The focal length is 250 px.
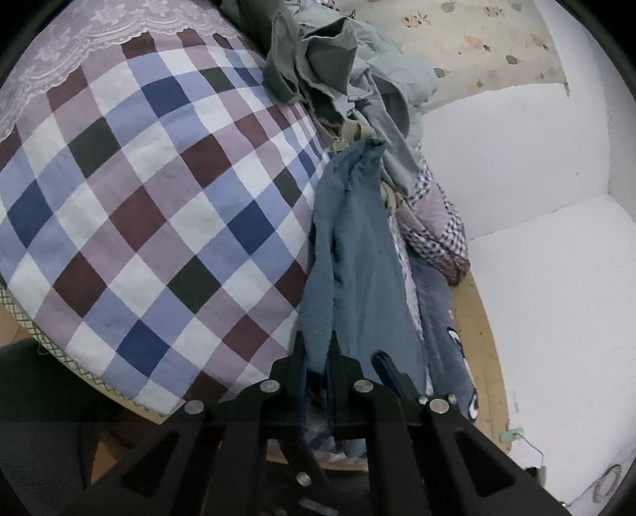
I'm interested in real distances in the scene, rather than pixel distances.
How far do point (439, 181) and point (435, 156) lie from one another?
180 mm

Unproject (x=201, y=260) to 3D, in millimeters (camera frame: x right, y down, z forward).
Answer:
(-59, -8, 121)

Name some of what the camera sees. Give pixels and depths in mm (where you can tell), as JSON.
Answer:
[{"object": "checked bed", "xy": [159, 199], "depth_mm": 99}, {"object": "blue garment", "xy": [358, 254]}]

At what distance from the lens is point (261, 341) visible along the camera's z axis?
0.501 ft

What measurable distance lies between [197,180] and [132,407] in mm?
133

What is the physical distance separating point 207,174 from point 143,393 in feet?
0.415

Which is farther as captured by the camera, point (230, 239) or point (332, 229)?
point (332, 229)

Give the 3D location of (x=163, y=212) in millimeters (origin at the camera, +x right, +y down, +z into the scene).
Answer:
(-74, -31, 102)

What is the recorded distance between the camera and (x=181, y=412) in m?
0.070

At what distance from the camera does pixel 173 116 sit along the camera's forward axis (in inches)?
3.63

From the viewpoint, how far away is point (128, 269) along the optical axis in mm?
93

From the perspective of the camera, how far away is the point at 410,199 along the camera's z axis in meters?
0.962

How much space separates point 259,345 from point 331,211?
0.128m

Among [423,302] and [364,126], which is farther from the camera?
[423,302]

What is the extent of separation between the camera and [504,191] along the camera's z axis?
49.82 inches

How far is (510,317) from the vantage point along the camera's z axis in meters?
1.080

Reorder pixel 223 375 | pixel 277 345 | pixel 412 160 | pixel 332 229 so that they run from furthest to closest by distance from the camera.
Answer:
pixel 412 160 → pixel 332 229 → pixel 277 345 → pixel 223 375

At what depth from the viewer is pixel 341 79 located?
277mm
